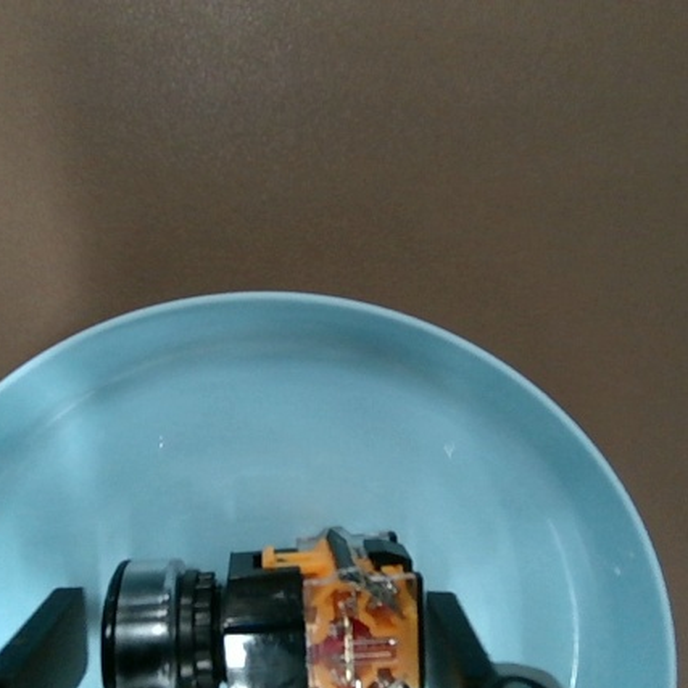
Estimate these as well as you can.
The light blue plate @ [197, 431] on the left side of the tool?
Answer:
yes
